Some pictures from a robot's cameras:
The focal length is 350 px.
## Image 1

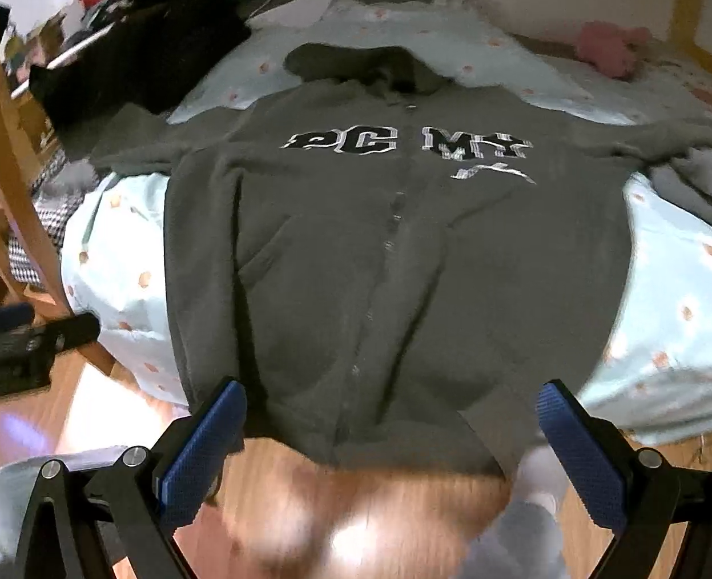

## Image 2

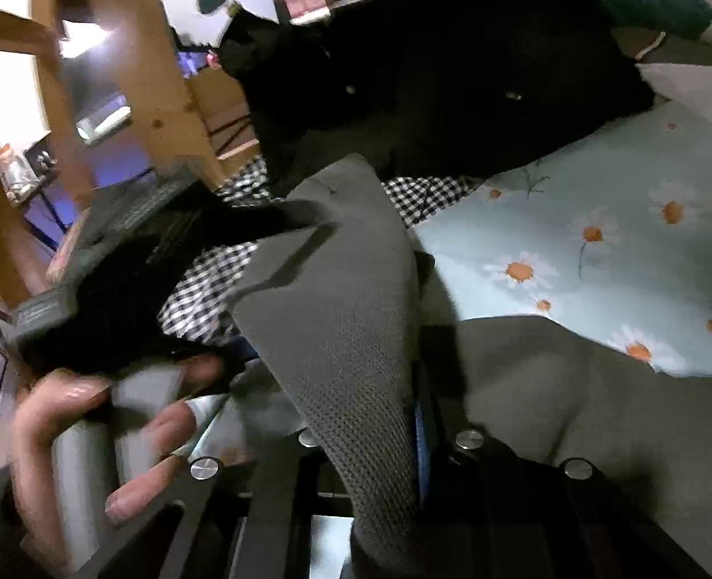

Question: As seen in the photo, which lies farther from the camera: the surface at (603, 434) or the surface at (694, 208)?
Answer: The surface at (694, 208)

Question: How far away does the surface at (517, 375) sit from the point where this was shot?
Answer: Approx. 6.6 inches

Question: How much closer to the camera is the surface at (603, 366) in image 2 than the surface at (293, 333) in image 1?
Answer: 8.2 inches

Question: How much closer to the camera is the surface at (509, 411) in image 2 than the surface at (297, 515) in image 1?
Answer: 19.1 inches

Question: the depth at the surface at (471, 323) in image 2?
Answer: Approx. 7.6 inches

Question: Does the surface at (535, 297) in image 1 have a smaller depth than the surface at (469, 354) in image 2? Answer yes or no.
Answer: No

